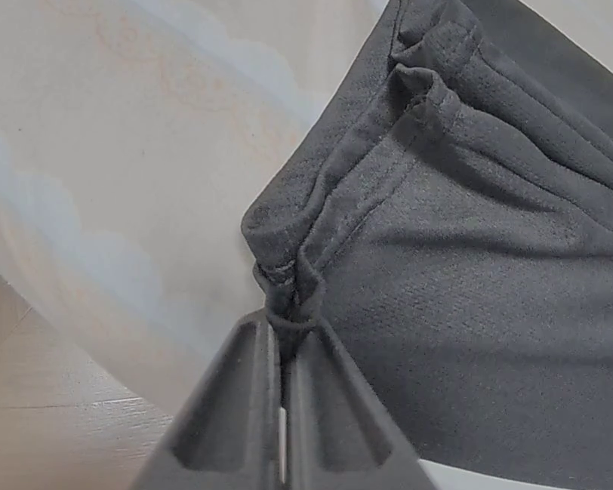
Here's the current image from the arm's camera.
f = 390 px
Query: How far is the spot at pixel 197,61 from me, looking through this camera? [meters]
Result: 0.112 meters
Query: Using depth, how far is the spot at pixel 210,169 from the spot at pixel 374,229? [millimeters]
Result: 53 millimeters
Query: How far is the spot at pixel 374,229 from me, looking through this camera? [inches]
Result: 4.8 inches
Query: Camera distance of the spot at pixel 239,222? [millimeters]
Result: 108 millimeters
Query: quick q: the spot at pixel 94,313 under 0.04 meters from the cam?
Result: no
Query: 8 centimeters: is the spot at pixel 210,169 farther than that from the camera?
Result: yes
